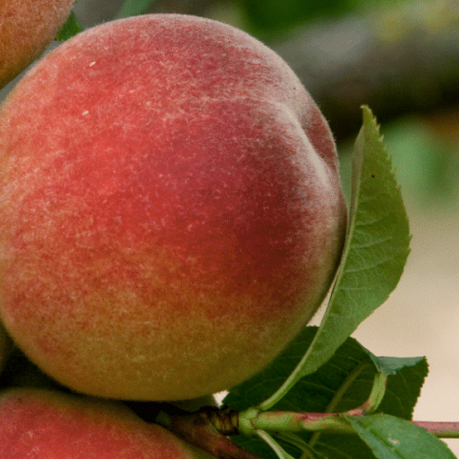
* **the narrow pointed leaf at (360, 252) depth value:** 12.9 inches.
